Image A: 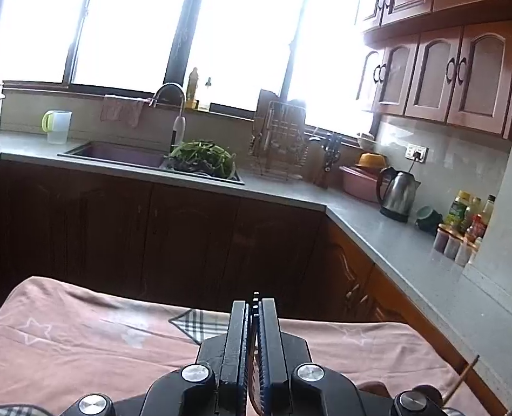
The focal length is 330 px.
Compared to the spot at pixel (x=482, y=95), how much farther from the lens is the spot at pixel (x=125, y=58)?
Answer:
Estimated 0.86 m.
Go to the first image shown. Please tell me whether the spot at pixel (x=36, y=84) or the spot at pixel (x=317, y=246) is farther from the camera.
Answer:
The spot at pixel (x=36, y=84), I'd say.
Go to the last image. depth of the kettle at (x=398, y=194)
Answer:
Somewhere near 1.44 m.
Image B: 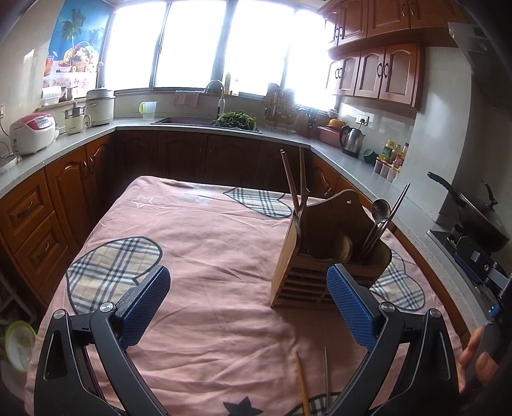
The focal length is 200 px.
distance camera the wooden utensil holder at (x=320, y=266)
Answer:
Its depth is about 0.22 m.
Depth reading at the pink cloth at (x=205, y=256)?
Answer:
Estimated at 0.35 m.
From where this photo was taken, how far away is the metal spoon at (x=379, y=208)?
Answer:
It's 0.24 m away.
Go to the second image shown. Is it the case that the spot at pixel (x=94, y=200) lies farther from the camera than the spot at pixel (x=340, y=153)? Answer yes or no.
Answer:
no
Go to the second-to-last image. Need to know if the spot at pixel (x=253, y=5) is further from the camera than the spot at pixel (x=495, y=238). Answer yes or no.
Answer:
yes
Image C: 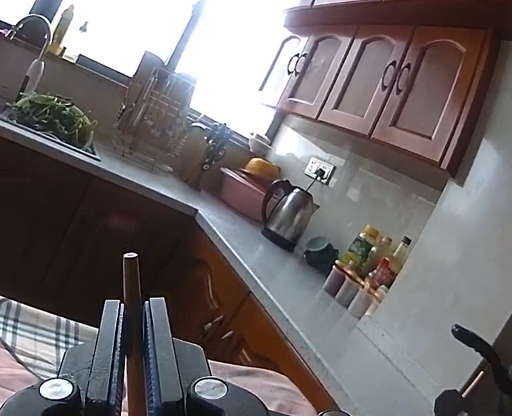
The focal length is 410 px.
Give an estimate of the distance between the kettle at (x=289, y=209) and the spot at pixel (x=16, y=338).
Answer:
Approximately 1.23 m.
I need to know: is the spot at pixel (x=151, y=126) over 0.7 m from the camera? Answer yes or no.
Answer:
yes
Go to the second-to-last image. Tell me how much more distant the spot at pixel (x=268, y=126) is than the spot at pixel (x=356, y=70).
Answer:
Roughly 0.56 m.
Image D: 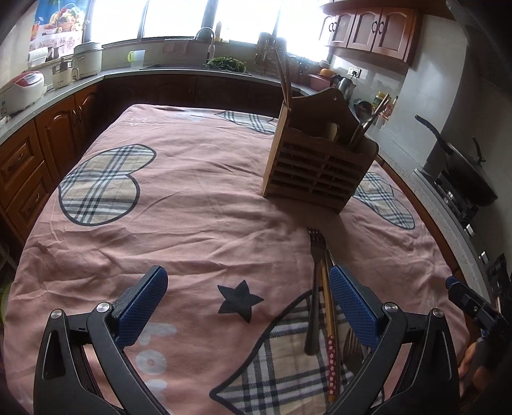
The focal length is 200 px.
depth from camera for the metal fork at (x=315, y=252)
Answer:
I'd estimate 0.24 m.
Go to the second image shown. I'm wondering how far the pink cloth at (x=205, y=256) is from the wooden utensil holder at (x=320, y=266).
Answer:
Estimated: 0.21 m.
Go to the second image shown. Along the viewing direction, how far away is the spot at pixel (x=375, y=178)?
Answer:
Roughly 0.91 m from the viewpoint.
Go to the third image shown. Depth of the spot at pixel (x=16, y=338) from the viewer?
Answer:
That's 0.38 m.
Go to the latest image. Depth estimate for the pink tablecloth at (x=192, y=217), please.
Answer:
The pink tablecloth at (x=192, y=217) sits about 0.24 m away.
